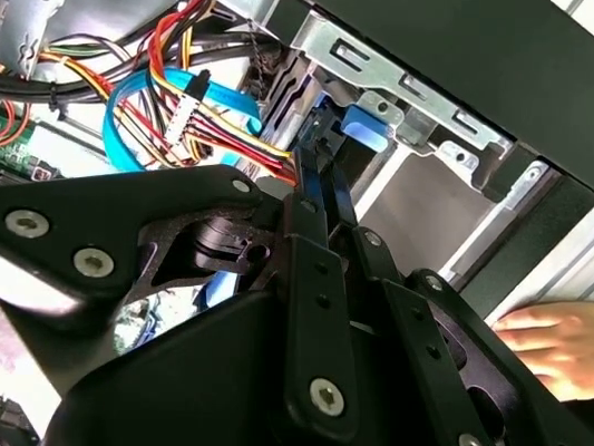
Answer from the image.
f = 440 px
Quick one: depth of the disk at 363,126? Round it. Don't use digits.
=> fifteen centimetres
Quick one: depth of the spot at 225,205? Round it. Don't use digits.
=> ten centimetres
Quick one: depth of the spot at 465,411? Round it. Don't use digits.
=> eight centimetres
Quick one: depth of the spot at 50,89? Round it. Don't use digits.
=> twenty-three centimetres
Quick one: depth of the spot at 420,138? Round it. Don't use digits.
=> seventeen centimetres
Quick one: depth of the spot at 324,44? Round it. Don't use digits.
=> thirteen centimetres
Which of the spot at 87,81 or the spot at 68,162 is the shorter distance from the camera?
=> the spot at 87,81
